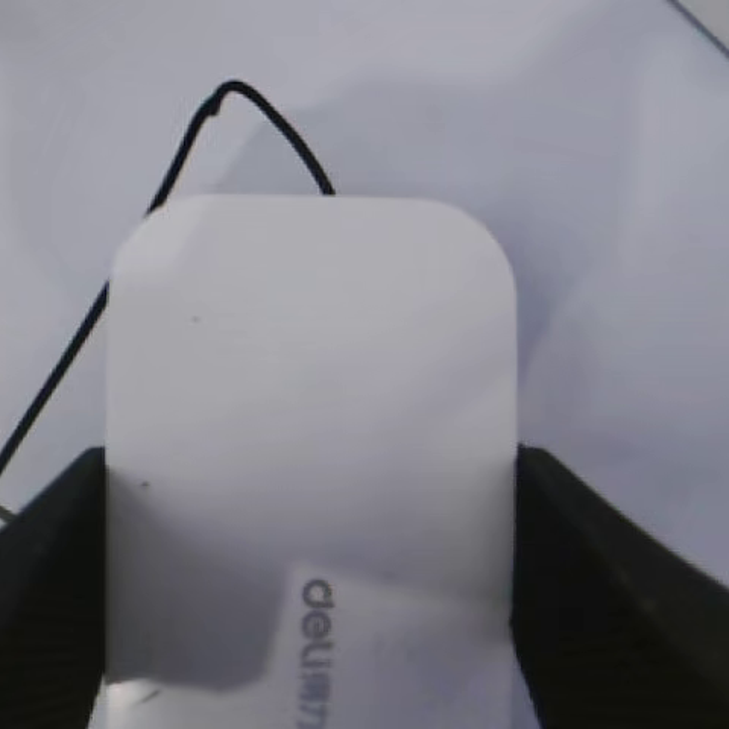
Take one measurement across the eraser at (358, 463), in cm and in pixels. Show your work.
Actual span ≈ 5.9 cm
Edge pixels: (105, 460), (514, 465)
Span in the image = √((514 - 105)² + (465 - 460)²) = 409 px
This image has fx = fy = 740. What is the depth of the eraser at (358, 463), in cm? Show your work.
Distance from the camera = focal length × actual span / span in the image = 740 × 5.9 / 409 = 10.7 cm
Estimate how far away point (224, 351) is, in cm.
10.9
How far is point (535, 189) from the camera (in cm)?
13.1
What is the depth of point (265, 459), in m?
0.11
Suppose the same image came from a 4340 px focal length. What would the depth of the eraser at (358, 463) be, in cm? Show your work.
Distance from the camera = focal length × actual span / span in the image = 4340 × 5.9 / 409 = 62.6 cm
